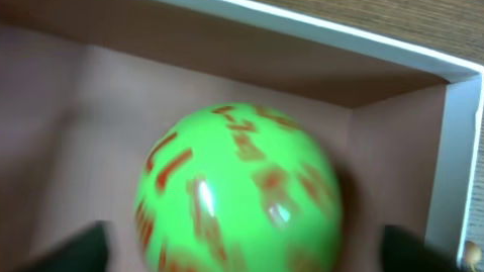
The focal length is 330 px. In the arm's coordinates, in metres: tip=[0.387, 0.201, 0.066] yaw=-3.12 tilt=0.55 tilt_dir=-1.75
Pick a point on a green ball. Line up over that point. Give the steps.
Green ball: pixel (238, 207)
Where the gripper would land: (251, 237)
Error right in the image ≈ -0.004 m
Error up in the image ≈ 0.008 m
Image right, in the arm's axes = (cos(yaw), sin(yaw)) = (cos(-3.12), sin(-3.12)) = (-1.000, -0.022)
Image up, in the arm's axes = (-sin(yaw), cos(yaw)) = (0.022, -1.000)
Move = error right * image right + error up * image up = -0.004 * (-1.000, -0.022) + 0.008 * (0.022, -1.000) = (0.004, -0.008) m
Goal = tip + move = (0.387, 0.201) + (0.004, -0.008) = (0.391, 0.193) m
Distance to move = sqrt(0.004^2 + (-0.008)^2) = 0.009 m
Already lined up (within 0.02 m)? 0.009 < 0.02, so yes
